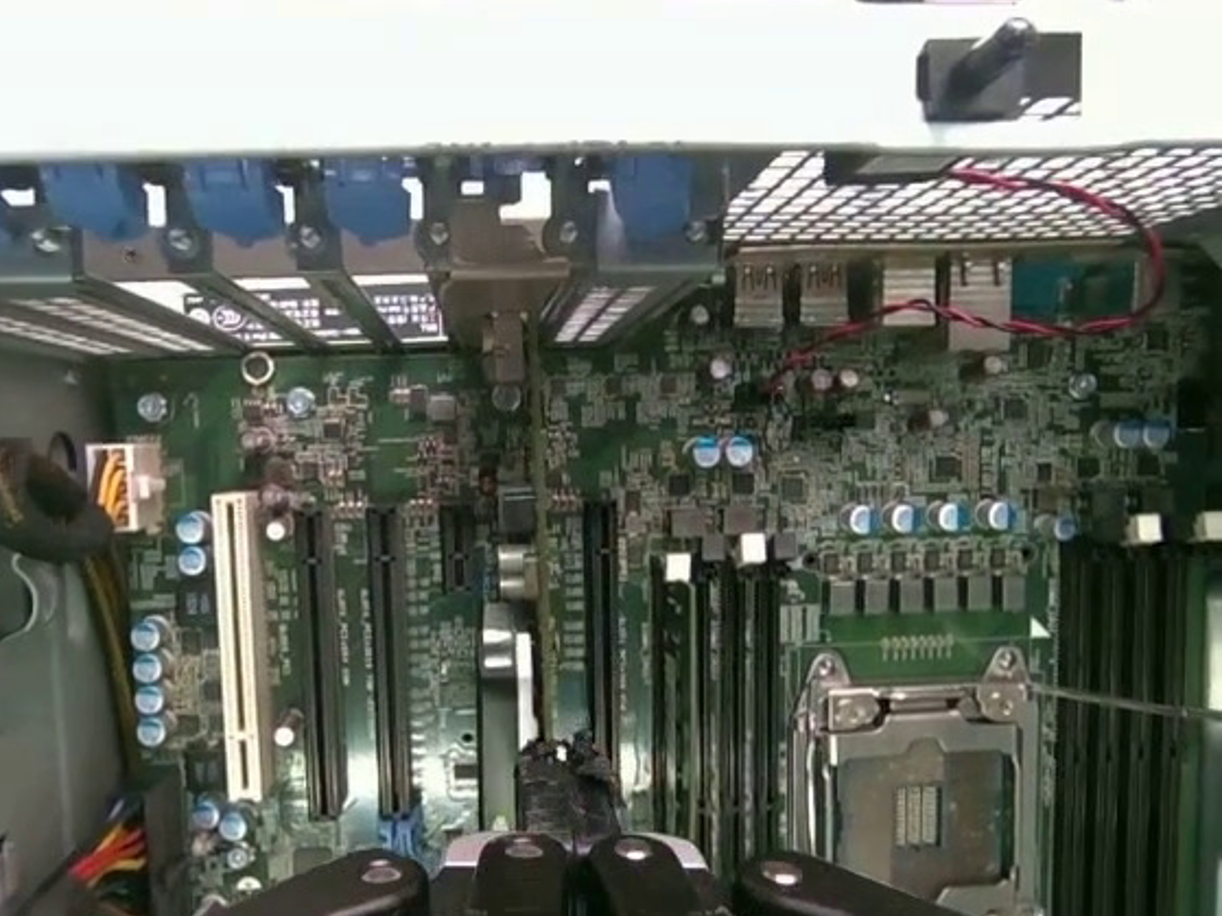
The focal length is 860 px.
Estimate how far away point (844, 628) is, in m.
0.255
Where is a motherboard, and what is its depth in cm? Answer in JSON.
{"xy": [705, 556], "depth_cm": 23.3}
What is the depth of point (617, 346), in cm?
24.6
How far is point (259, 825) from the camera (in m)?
0.252
